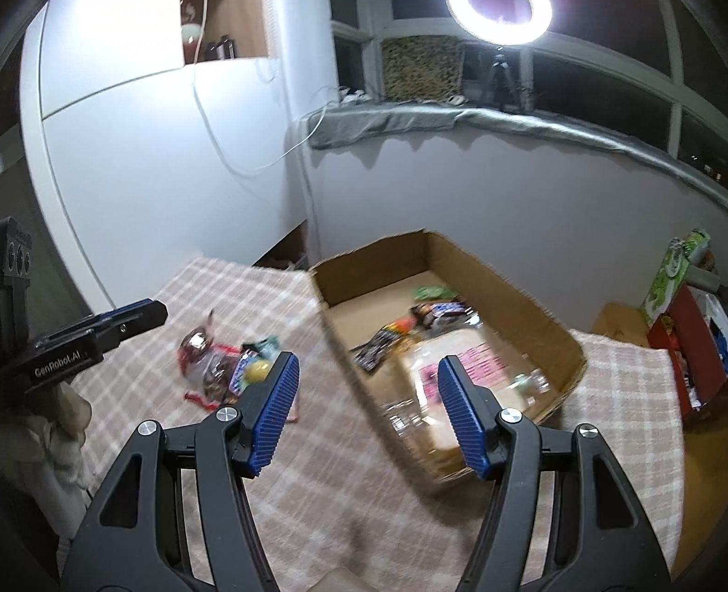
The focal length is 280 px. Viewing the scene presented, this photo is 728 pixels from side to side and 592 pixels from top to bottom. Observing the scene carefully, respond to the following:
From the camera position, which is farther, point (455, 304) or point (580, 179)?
point (580, 179)

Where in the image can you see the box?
(337, 332)

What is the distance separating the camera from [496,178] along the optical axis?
56.9 centimetres

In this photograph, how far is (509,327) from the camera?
270mm

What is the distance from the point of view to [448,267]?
342mm

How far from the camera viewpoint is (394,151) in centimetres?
63.4

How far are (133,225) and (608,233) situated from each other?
40.49 inches

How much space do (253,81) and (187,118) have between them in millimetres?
220

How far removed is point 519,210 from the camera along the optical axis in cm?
58.9

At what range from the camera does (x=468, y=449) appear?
7.5 cm

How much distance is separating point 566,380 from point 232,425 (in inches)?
10.40

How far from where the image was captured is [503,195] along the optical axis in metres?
0.585

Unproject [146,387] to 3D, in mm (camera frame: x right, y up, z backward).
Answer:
(-269, -116, -262)

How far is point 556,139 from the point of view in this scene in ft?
1.468

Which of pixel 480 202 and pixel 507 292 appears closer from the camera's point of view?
pixel 507 292

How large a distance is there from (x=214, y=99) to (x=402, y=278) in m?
0.544

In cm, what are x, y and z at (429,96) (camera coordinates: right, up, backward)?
(28.9, 87.0, -100.2)

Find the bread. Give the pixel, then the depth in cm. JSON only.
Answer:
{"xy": [489, 367], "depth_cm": 20.9}

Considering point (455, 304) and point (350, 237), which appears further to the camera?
point (350, 237)
